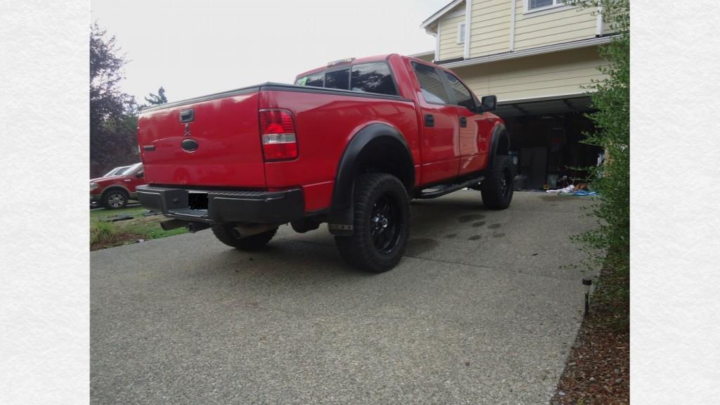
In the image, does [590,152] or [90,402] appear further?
[590,152]

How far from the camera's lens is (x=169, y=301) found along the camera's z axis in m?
3.23

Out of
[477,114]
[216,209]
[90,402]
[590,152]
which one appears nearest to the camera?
[90,402]

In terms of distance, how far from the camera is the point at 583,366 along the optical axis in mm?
2066

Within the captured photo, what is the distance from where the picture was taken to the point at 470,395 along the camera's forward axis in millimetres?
1881

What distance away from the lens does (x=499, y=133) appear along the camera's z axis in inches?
246

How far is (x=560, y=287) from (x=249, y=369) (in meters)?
2.37

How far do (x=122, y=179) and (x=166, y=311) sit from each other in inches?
441

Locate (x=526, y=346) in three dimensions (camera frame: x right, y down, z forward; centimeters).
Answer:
(93, 81, 229)

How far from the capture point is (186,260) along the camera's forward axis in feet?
14.7

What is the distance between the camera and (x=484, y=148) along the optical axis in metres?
5.82

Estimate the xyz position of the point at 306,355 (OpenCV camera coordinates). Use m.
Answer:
(-0.30, 0.86, 2.29)

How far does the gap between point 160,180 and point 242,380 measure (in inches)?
82.5

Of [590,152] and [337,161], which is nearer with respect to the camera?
[337,161]

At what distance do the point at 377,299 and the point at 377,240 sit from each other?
2.59 ft

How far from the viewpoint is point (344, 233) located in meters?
3.34

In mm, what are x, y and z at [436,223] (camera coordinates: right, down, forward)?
(1063, 299, 5684)

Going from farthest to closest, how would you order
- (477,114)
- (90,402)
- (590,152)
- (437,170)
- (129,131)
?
(129,131) → (590,152) → (477,114) → (437,170) → (90,402)

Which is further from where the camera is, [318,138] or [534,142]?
[534,142]

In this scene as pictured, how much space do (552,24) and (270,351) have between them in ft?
29.5

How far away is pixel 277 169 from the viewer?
9.12 ft

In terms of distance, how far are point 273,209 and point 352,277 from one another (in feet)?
3.96

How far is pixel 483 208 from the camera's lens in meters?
6.60
